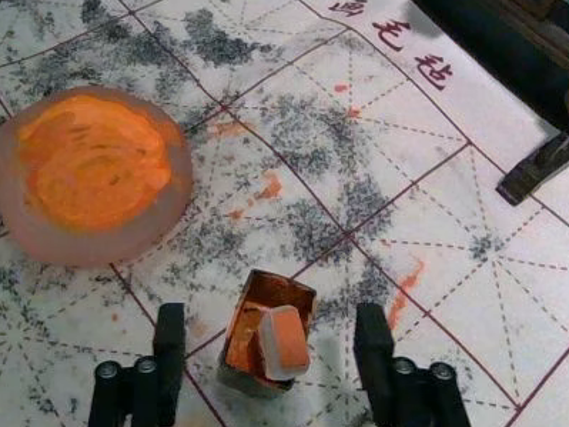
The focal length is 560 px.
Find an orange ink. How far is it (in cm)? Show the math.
Location: (91, 150)
Endpoints: (27, 180), (166, 141)
Size in the image = sqrt((166 - 27)^2 + (180 - 141)^2) = 144 px
True size: about 6.8 cm
Depth = focal length * true size / size in the image = 560 * 6.8 / 144 = 26.4 cm
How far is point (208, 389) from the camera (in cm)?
22.8
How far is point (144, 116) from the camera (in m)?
0.288
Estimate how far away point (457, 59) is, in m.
0.343
